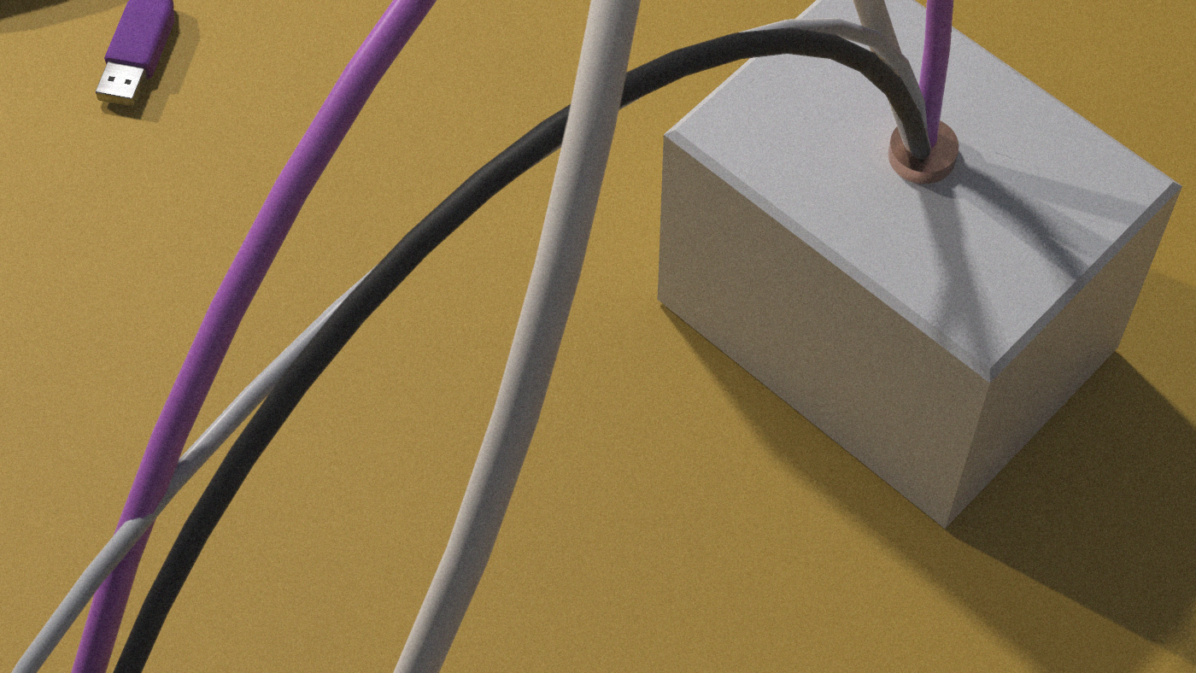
sensor-to-plug at x=135, y=50 distance: 26.4 inches.
the point at x=396, y=5/the point at x=683, y=155 closer to camera: The point at x=396, y=5.
the point at x=1051, y=97 camera distance: 22.3 inches.
the point at x=853, y=354 camera depth: 22.4 inches.
